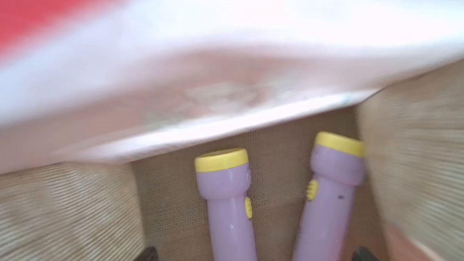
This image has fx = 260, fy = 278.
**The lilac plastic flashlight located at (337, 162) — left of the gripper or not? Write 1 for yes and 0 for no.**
0

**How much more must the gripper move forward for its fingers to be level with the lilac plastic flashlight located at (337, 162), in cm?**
approx. 10.9 centimeters

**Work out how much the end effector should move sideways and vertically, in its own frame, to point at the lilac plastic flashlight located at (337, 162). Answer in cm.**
right by 6.8 centimeters, down by 4.5 centimeters

